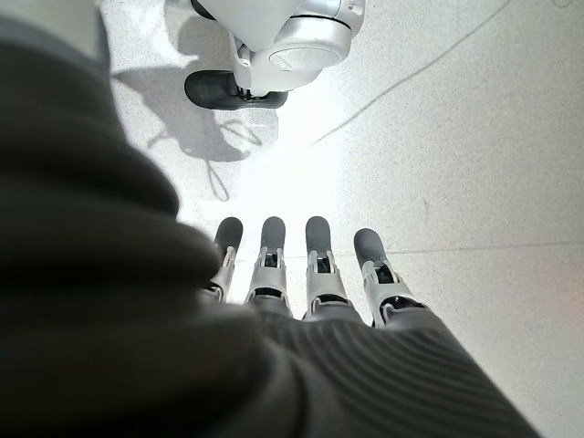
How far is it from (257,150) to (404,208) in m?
0.32

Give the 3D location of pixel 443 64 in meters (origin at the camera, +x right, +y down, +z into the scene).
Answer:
(0.327, -0.294, 0.505)

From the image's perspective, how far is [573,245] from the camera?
595 mm

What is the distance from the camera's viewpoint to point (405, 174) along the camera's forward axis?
1.772 ft

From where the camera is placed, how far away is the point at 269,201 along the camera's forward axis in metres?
0.54

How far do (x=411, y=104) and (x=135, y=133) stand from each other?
517 mm

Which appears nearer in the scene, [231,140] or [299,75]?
[299,75]

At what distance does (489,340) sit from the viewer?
0.63m

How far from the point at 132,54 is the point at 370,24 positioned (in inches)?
16.62

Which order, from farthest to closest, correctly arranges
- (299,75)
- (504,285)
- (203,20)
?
(504,285) → (203,20) → (299,75)

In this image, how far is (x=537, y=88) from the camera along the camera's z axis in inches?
20.80

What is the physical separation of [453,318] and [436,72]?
517 millimetres

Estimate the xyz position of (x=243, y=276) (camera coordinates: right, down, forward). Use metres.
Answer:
(-0.053, 0.115, 0.562)

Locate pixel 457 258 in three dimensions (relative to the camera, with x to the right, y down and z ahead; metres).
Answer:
(0.405, 0.080, 0.583)

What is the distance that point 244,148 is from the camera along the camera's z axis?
51.2 cm

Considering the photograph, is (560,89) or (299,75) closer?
(299,75)

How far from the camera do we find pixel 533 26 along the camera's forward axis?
50.8 centimetres

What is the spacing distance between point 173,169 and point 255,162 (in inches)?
6.08

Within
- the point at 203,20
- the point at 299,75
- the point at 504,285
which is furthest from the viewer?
the point at 504,285

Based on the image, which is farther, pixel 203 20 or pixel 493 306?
pixel 493 306

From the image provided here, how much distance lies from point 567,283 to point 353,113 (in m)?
0.64

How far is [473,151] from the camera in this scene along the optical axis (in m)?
0.54

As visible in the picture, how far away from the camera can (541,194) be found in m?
0.57
